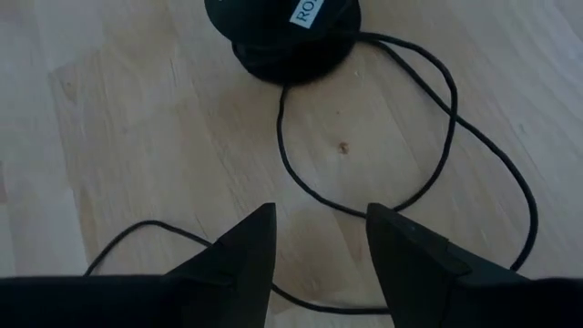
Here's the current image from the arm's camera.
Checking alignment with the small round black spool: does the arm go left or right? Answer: left
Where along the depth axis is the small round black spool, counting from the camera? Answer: 14.9 centimetres
